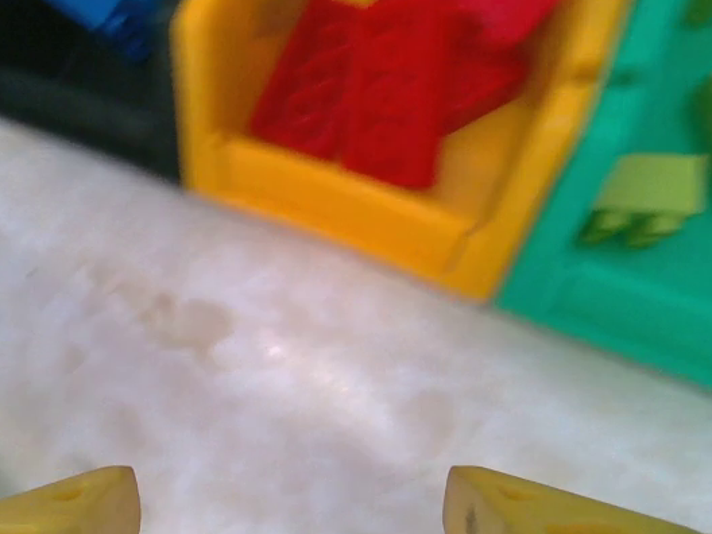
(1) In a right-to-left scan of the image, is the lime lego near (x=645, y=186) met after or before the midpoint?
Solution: before
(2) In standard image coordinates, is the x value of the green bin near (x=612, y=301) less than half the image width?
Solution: no
